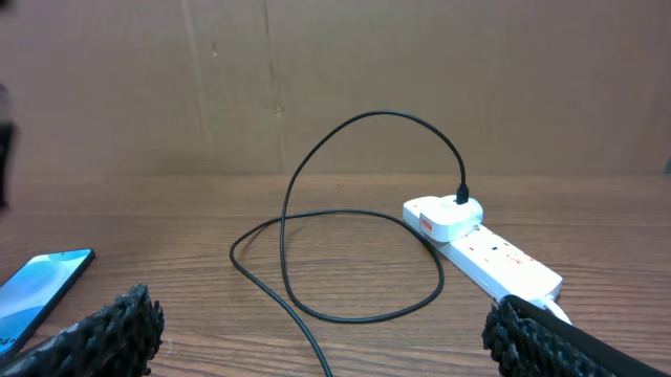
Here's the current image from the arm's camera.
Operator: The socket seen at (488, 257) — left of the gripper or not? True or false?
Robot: false
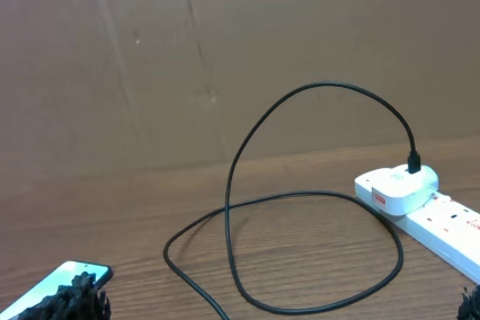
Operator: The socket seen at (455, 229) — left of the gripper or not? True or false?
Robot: false
